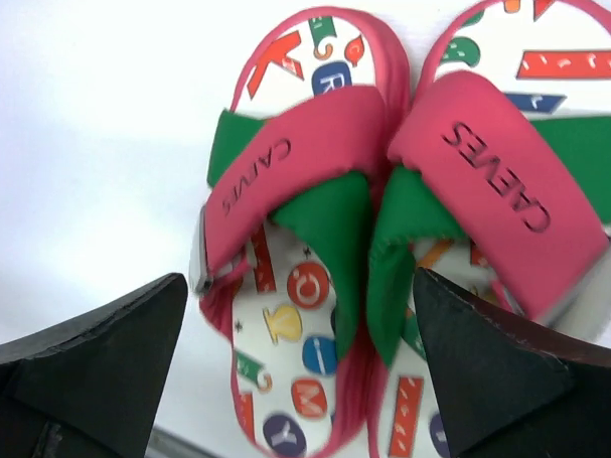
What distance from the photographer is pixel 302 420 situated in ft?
0.688

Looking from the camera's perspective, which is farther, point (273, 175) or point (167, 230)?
point (167, 230)

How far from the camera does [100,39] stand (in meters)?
0.305

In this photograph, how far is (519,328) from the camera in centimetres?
8.7

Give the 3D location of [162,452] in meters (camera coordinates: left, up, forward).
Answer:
(0.108, -0.169, 0.299)

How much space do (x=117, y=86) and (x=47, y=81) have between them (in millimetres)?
78

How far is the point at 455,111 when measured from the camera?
0.133 meters

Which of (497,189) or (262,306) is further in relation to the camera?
(262,306)

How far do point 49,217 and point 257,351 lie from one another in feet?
0.768

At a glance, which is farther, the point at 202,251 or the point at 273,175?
the point at 202,251

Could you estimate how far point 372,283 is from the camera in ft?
0.520

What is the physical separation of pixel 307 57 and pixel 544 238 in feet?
0.471

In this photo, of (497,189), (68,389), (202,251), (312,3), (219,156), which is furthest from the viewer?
(312,3)

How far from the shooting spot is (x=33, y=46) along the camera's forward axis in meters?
0.333

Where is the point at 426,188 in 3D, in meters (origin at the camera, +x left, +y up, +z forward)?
(-0.042, 0.014, 0.137)

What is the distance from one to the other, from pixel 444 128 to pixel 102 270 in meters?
0.284

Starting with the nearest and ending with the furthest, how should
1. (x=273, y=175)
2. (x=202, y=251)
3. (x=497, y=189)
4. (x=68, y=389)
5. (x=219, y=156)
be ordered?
1. (x=68, y=389)
2. (x=497, y=189)
3. (x=273, y=175)
4. (x=202, y=251)
5. (x=219, y=156)

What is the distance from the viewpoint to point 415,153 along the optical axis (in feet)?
0.443

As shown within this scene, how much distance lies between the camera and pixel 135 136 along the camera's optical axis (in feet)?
0.968

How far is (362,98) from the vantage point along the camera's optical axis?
173mm

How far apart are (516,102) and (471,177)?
0.066 metres

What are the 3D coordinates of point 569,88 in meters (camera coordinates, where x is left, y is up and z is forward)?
(-0.110, 0.059, 0.162)

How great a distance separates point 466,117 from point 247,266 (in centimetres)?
11.3
